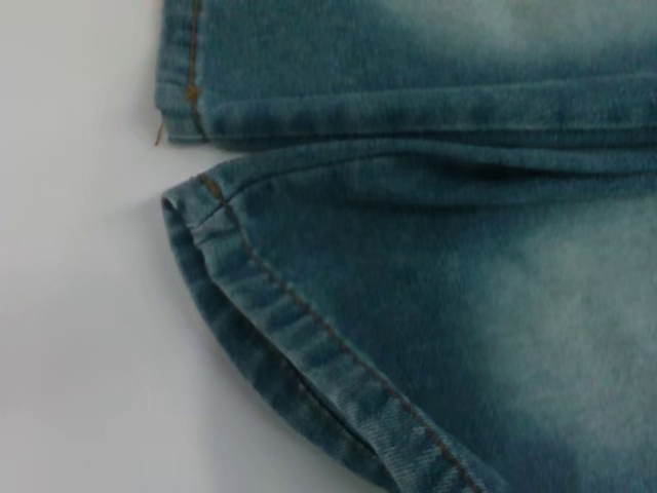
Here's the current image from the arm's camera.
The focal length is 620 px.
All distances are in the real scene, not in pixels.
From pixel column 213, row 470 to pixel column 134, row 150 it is 9.1 cm.
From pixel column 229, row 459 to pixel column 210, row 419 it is 1.1 cm.
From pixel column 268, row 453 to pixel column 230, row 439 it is 1.1 cm.
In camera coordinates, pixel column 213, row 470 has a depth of 16.1 cm.
